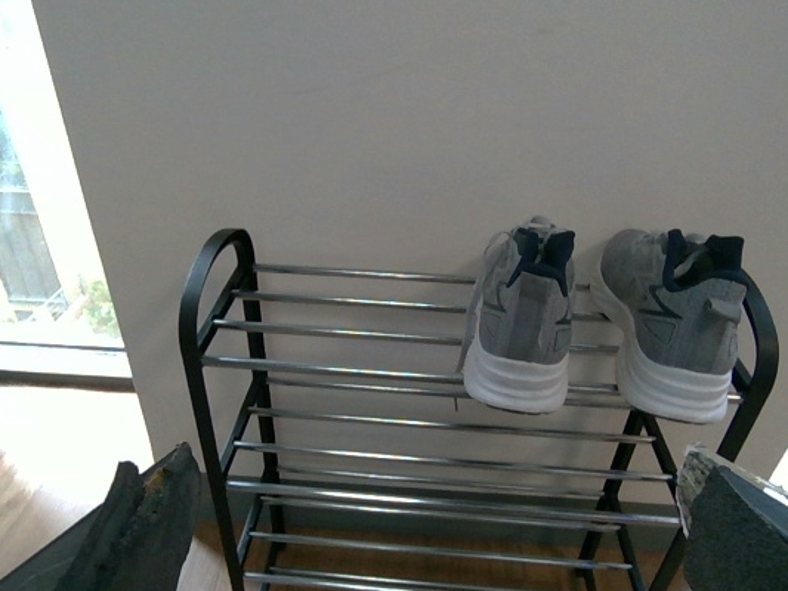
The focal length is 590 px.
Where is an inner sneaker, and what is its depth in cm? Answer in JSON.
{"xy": [522, 327], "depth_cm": 44.0}
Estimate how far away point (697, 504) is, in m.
0.093
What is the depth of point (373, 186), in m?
0.605
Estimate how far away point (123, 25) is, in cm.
54.0
